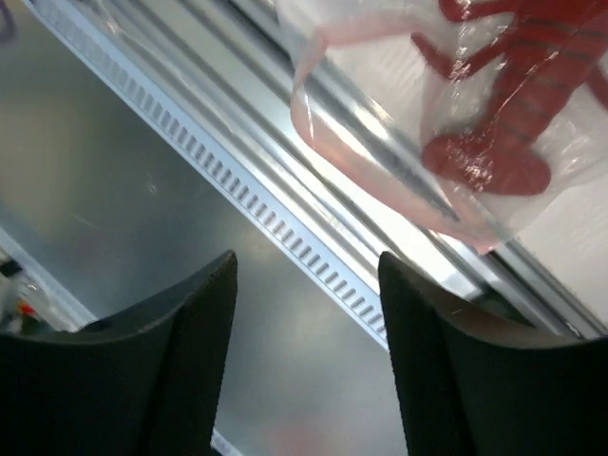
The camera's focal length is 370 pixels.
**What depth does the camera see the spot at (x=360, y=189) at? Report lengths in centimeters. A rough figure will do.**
31

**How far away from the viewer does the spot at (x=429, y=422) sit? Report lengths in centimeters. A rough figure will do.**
9

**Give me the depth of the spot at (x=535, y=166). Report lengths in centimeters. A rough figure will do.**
24

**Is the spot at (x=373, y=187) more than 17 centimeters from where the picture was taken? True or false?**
true

